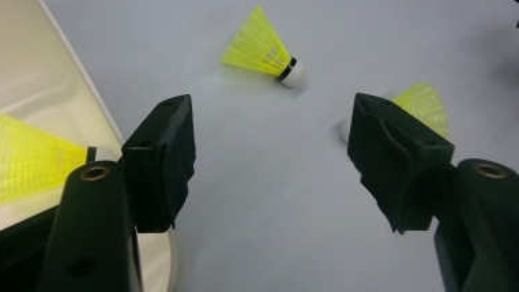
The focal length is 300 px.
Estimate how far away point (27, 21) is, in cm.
22.7
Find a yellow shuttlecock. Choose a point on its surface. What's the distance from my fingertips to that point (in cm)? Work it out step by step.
Where the fingertips would meet: at (265, 115), depth ≈ 10.8 cm
Yellow shuttlecock: at (27, 160), depth ≈ 20.1 cm
Forward = object depth - fingertip depth = 20.1 - 10.8 = 9.3 cm
Right of the fingertips ≈ -15.8 cm
Down from the fingertips ≈ 2.6 cm
Total distance = √(forward² + right² + down²) = √(9.3² + (-15.8)² + 2.6²) = 18.5 cm
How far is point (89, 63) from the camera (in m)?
0.291
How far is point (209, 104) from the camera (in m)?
0.287
